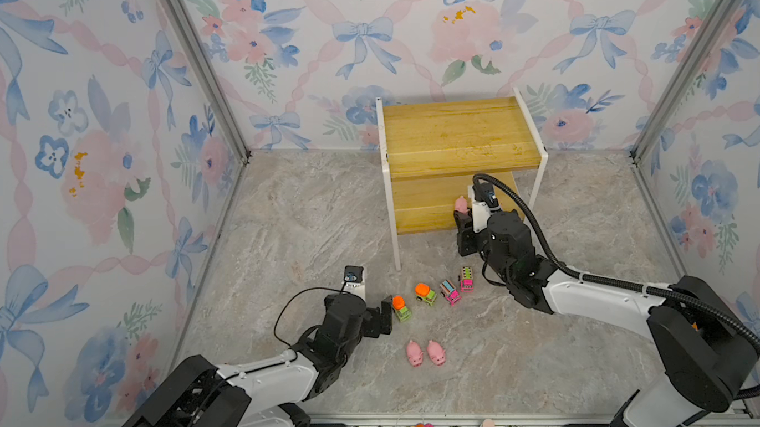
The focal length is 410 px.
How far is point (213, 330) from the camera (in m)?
0.899
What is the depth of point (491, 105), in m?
0.846
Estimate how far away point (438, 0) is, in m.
0.919
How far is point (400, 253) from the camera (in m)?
1.017
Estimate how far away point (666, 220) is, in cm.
113.3
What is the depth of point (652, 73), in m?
1.048
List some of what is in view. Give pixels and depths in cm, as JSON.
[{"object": "pink rectangular block", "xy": [489, 426], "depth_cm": 75.0}, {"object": "pink toy truck green top", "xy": [467, 285], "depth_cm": 93.8}, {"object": "pink toy truck blue top", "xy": [448, 290], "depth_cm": 92.2}]
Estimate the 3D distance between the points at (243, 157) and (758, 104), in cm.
127.9
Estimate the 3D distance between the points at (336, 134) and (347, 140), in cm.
3.6
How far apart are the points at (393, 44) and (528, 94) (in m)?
0.381
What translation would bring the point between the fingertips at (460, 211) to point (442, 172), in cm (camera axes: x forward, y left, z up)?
-14.4, 4.9, 7.5
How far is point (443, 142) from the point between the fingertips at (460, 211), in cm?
17.2
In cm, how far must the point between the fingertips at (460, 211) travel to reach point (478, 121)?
19.3
